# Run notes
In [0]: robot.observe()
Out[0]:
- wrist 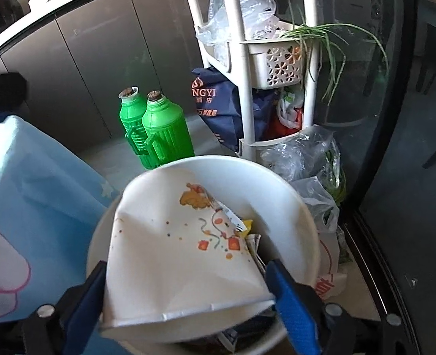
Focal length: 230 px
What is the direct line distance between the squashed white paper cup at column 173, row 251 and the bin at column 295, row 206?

About 13.3 cm.

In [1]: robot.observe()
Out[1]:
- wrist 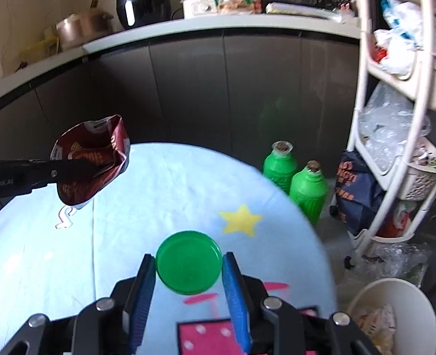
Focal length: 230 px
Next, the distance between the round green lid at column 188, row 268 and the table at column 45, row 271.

Around 22.6 cm.

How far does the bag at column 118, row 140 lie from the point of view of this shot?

Close to 17.5 cm.

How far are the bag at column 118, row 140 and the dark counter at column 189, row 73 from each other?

82.2 cm

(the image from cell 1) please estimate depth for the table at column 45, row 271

The table at column 45, row 271 sits about 21.2 cm away.

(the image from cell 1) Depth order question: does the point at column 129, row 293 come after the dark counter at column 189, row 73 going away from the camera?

No

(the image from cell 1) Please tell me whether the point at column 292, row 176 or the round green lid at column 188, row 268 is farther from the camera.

I think the point at column 292, row 176.

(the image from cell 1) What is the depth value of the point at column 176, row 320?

Estimated at 17.5 cm.

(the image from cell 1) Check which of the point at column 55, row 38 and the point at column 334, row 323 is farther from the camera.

The more distant is the point at column 55, row 38.

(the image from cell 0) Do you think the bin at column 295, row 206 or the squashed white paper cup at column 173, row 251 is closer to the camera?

The nearer one is the squashed white paper cup.

